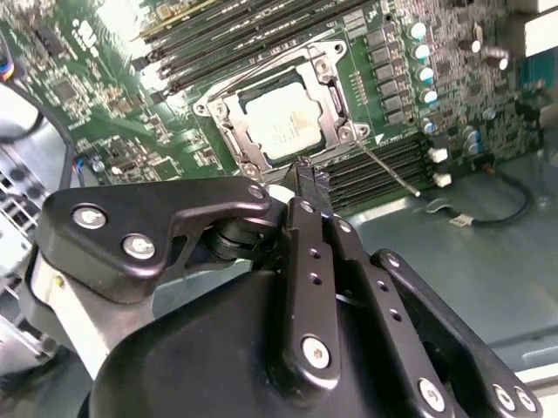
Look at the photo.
- depth order point (390, 197) vs the green motherboard at (105, 113) - farther: point (390, 197)
- the cpu at (286, 124) ↔ point (322, 259) distance: 14.8 centimetres
- true distance point (296, 321) to the green motherboard at (105, 113): 21.5 centimetres
